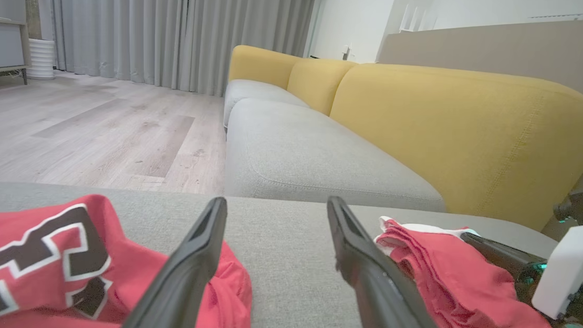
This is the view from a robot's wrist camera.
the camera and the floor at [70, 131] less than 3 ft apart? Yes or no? no
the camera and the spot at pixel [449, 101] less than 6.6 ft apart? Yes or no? yes
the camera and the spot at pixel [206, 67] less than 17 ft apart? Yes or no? yes
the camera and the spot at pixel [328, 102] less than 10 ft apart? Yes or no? yes
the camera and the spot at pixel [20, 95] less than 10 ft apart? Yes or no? yes
